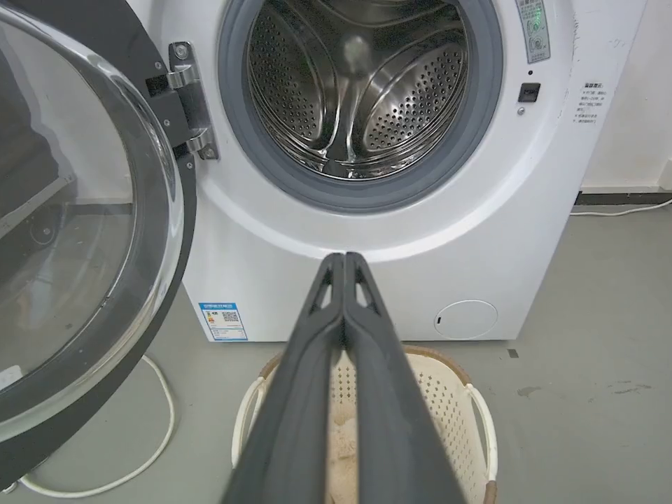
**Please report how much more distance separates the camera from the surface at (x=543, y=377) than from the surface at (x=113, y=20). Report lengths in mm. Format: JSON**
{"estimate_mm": 320}

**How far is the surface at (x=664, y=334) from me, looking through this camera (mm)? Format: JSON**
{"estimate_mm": 658}

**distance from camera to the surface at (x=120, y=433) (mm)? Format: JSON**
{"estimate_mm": 590}

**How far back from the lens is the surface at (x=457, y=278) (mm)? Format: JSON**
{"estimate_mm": 553}

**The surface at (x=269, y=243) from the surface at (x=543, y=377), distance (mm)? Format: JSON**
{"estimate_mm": 552}

